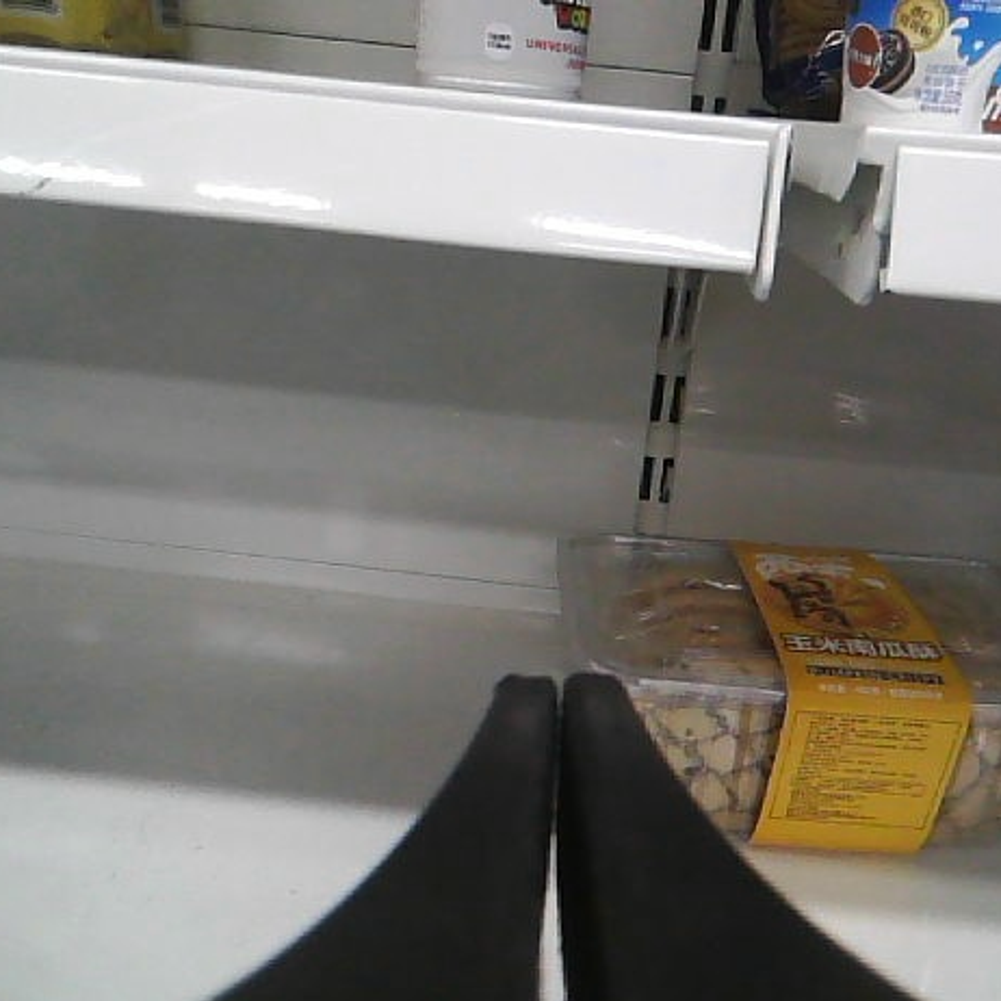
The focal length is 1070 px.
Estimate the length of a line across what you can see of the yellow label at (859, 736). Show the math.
Physical span ≈ 14.7 cm
Edges: (847, 550), (867, 851)
Apparent span = √((867 - 847)² + (851 - 550)²) = 302 px
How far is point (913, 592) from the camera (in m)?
0.509
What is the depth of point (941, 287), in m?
0.203
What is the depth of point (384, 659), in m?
0.592
